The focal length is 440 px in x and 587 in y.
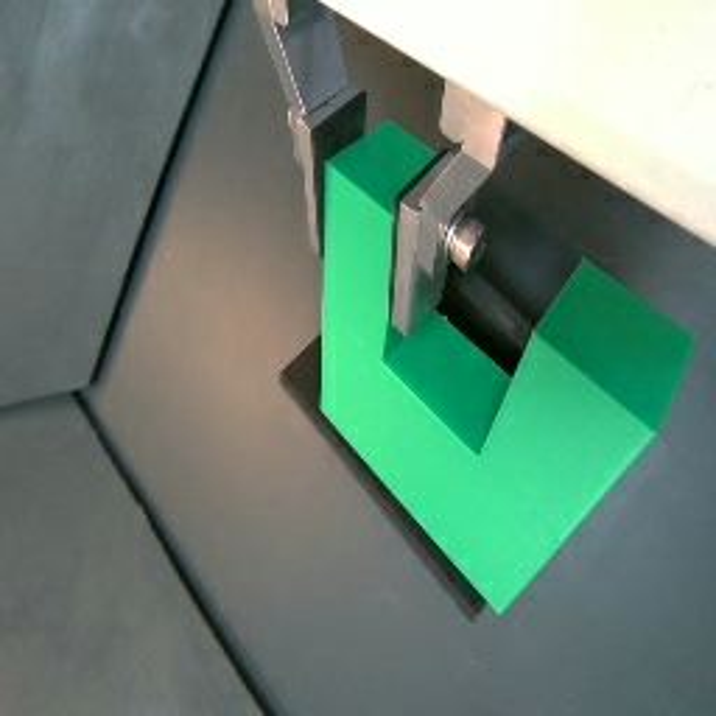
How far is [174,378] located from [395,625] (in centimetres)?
18.6

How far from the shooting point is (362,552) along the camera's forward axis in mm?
241

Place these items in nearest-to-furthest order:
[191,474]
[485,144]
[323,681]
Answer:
[485,144]
[323,681]
[191,474]

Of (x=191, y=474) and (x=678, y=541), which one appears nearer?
(x=678, y=541)

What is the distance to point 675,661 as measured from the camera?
18.0cm

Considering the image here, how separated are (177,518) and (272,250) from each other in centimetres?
15.8

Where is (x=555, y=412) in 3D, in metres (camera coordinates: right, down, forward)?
(0.051, 0.010, 0.107)

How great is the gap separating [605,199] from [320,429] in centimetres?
14.6

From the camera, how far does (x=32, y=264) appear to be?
289mm

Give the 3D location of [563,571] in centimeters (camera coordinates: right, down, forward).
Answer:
(9.7, 7.3, 19.7)

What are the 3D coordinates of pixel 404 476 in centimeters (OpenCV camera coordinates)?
(2.2, 3.6, 17.4)

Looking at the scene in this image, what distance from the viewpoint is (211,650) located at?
0.279 meters

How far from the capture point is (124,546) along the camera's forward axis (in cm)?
29.9

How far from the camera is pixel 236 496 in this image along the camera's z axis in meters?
0.279

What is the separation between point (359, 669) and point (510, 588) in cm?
12.5

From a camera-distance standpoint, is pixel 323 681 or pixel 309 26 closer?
pixel 309 26

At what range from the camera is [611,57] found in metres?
0.060

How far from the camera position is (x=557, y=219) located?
7.56 inches

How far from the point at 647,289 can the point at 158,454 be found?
299mm

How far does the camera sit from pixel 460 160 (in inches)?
4.22

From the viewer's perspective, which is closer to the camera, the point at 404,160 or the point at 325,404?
the point at 404,160

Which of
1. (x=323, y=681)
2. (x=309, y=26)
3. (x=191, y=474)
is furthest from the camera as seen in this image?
(x=191, y=474)

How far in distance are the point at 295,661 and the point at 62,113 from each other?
287 millimetres
